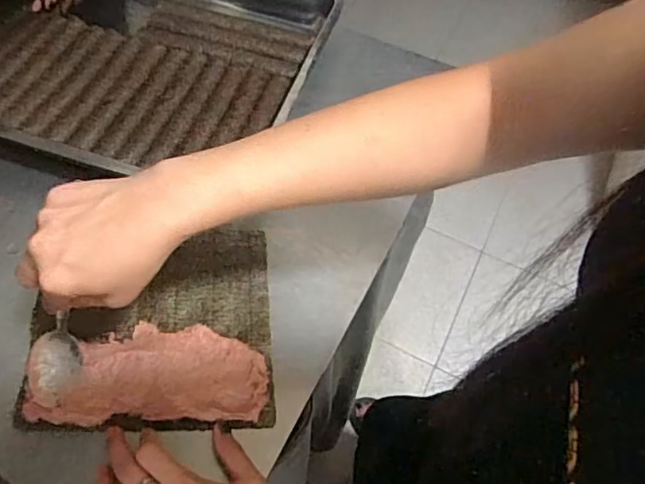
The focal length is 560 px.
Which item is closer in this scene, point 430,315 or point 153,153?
point 153,153

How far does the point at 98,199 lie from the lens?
0.33 m

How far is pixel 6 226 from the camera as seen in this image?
501 millimetres

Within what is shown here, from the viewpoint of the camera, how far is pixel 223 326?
1.572ft

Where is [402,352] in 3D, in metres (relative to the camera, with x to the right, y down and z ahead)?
(0.190, 0.268, 1.383)

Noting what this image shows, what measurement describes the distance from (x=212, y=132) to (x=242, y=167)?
0.866 feet

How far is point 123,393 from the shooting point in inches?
16.51

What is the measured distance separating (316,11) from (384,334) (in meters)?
0.86

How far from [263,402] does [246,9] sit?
21.12 inches

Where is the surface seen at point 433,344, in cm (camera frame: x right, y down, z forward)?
(26.9, 25.4, 141.8)

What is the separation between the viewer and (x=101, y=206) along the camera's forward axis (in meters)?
0.32

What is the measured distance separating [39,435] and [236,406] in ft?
0.51

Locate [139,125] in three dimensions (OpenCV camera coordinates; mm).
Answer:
(-192, -122, 571)

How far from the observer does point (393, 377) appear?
1.35 meters

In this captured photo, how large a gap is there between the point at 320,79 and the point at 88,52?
285mm

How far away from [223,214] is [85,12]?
0.57 meters

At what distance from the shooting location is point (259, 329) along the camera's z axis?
1.569ft

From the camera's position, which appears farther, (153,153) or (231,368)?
(153,153)

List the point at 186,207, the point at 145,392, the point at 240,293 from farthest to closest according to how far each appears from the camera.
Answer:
1. the point at 240,293
2. the point at 145,392
3. the point at 186,207

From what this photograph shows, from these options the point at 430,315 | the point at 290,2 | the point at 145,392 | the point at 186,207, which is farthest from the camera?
the point at 430,315

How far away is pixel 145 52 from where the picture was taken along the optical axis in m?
0.64

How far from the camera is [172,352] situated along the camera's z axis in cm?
44.5
